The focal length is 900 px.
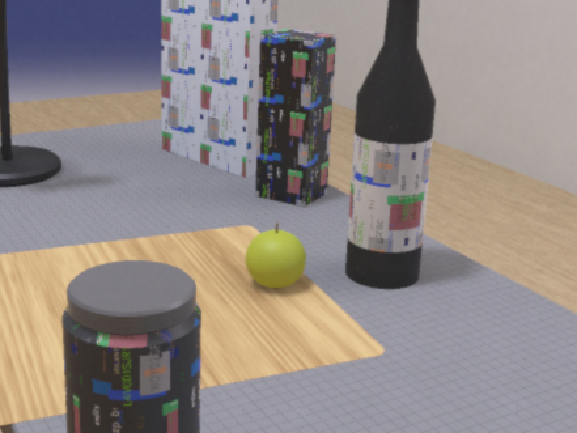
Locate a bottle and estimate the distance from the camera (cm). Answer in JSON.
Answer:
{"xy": [391, 152], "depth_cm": 85.4}

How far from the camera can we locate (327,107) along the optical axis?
44.06 inches

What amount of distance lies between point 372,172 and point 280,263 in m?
0.124

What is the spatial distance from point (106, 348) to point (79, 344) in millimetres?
20

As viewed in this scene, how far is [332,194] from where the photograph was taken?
1.170 meters

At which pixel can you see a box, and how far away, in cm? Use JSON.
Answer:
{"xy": [295, 115], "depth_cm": 108.6}

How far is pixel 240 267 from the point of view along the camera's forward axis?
0.938 meters

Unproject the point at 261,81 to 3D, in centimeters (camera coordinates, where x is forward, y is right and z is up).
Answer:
(109.4, -3.3, 16.4)

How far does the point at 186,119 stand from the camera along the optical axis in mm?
1274

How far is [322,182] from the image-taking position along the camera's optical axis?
3.774 feet

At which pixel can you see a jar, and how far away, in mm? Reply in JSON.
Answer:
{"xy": [132, 380], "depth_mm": 523}

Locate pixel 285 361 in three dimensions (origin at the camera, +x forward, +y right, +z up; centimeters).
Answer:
(76.1, -0.2, -12.1)

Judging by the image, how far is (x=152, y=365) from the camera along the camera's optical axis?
1.719 feet

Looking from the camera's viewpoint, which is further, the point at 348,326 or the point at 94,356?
the point at 348,326

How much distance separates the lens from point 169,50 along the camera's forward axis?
1.264 m

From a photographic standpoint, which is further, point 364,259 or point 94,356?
point 364,259

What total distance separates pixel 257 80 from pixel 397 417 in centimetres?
60.6

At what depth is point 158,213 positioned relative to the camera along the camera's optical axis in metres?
1.076

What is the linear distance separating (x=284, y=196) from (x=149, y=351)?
0.620m
